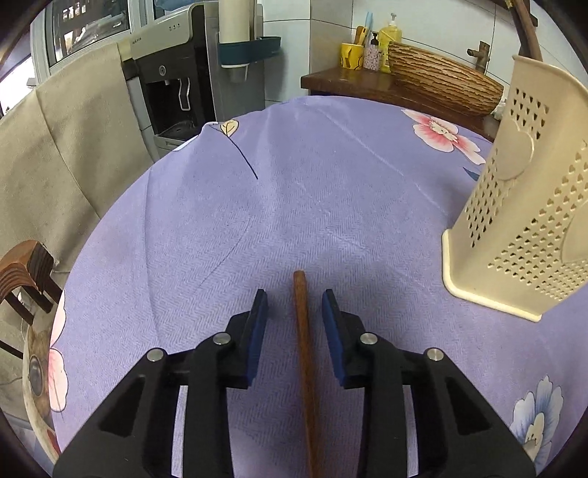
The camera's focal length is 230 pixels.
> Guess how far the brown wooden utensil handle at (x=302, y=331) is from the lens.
116 mm.
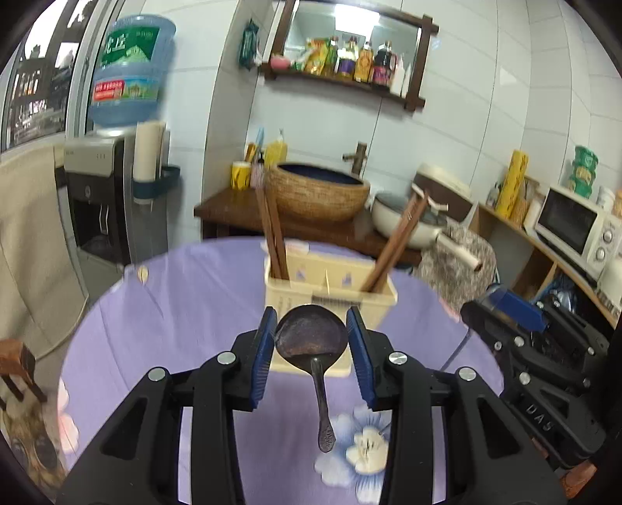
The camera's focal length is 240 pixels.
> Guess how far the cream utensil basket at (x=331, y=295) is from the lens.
232 mm.
